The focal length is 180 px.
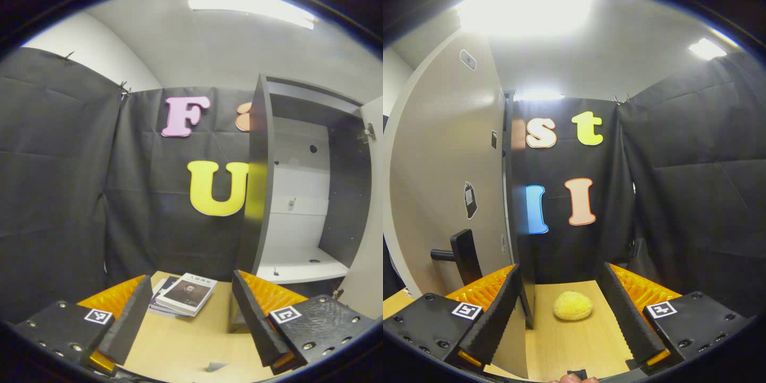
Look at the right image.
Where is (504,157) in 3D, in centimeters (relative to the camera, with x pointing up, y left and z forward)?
(9.9, 17.8, 39.6)

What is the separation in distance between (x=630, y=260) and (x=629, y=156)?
72.2 cm

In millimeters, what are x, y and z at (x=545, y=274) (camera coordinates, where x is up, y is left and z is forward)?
(-572, 168, 905)

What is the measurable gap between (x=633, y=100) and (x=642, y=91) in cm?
10.2

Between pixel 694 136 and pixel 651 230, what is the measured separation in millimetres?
567

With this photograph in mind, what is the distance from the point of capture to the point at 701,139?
51.1cm

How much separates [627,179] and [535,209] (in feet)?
1.894

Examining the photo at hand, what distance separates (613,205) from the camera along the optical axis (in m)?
1.020

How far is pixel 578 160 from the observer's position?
100.1cm

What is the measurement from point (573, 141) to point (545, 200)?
44.5 cm

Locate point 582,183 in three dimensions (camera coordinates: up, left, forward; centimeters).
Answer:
(5.2, -4.6, 99.9)

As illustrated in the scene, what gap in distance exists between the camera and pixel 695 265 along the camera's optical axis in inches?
19.61

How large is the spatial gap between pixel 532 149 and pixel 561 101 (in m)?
0.476

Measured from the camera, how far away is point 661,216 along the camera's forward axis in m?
0.741

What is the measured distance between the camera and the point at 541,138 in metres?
0.948

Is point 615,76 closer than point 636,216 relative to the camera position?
No

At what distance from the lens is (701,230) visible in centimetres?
50.7

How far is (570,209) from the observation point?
3.193 ft

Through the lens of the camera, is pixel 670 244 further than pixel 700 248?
Yes

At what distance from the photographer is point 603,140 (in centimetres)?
104.1

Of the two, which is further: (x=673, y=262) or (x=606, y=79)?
(x=606, y=79)

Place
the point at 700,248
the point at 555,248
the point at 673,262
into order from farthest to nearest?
the point at 555,248, the point at 673,262, the point at 700,248

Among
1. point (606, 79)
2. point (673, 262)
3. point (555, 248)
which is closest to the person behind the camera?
point (673, 262)
